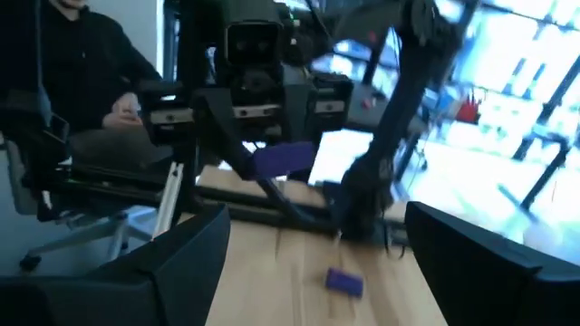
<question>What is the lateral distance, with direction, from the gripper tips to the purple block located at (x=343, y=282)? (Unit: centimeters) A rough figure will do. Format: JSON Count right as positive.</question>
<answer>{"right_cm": 7}</answer>
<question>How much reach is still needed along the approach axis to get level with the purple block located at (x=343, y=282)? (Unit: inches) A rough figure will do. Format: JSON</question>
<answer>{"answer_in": 11}</answer>
